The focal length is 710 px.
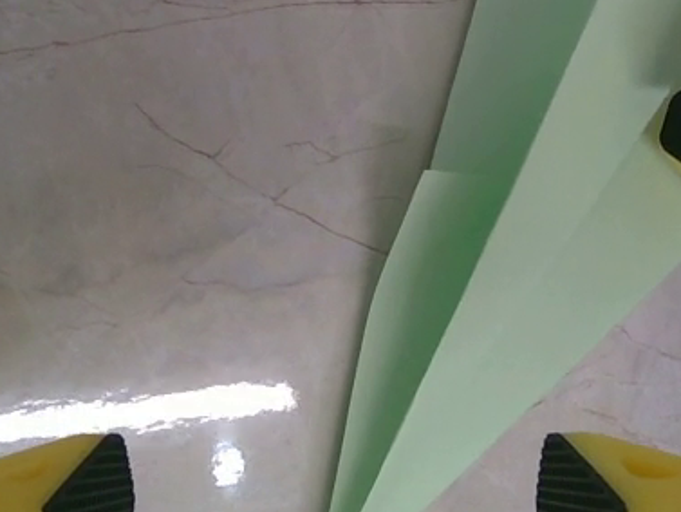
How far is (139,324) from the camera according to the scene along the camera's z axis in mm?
122

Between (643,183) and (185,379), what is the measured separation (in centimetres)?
12.7

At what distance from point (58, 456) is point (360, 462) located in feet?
0.280

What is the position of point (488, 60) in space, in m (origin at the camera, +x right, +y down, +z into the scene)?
(0.031, -0.041, 0.148)

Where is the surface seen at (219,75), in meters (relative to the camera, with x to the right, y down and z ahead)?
(-0.020, -0.031, 0.118)

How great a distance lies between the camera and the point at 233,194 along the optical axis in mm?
125

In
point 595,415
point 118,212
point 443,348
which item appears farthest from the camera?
point 595,415

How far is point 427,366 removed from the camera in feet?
0.525

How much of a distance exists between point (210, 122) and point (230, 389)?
0.165 ft

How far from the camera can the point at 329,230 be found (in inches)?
5.42

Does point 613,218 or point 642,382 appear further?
point 642,382

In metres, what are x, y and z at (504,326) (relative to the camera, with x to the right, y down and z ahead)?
(0.039, 0.016, 0.171)

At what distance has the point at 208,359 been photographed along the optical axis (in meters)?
0.131

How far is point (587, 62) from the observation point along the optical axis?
0.496 feet

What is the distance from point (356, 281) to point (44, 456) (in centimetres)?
7.4

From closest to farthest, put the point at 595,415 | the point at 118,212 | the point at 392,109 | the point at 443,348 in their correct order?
1. the point at 118,212
2. the point at 392,109
3. the point at 443,348
4. the point at 595,415

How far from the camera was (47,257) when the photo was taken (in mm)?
111

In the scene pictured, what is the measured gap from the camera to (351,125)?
0.441 feet

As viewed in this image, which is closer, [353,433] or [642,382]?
[353,433]

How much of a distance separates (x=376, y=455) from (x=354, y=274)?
43 millimetres

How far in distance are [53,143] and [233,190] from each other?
32 millimetres

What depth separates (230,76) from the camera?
0.119 m

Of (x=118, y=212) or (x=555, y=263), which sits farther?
(x=555, y=263)
